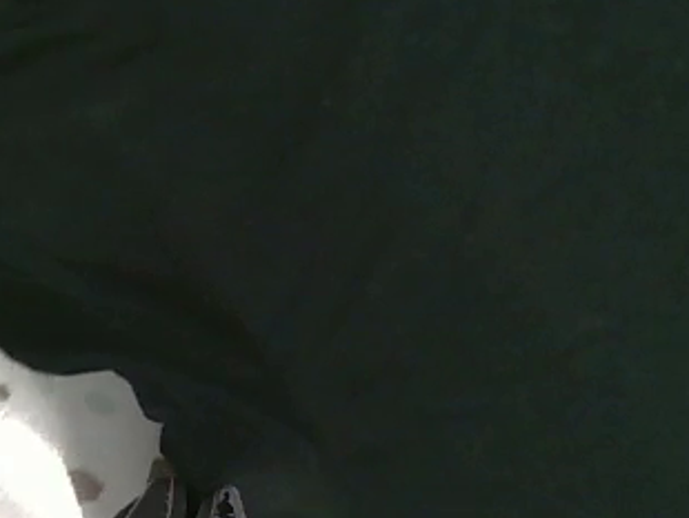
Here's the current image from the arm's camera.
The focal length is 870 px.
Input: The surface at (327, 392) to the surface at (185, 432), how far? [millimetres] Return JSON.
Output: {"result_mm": 54}
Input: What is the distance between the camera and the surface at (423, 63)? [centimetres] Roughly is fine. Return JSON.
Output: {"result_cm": 31}
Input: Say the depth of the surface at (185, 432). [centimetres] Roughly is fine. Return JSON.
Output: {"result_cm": 29}
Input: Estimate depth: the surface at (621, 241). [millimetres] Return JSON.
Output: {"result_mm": 350}
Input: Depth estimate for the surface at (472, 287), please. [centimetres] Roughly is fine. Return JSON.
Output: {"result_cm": 33}
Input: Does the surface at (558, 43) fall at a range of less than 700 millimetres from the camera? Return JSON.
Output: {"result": true}
